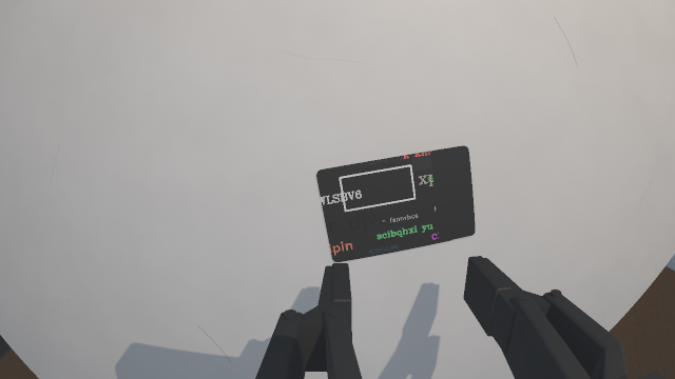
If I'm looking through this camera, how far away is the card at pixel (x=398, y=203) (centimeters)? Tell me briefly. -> Roughly 19.0 centimetres.
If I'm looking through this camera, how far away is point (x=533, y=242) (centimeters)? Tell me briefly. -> Roughly 20.0 centimetres.
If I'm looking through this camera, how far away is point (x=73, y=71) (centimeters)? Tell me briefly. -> Roughly 16.7 centimetres.
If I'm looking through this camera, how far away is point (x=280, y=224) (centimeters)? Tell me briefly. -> Roughly 19.1 centimetres.
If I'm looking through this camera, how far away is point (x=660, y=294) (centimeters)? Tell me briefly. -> Roughly 129.8 centimetres.
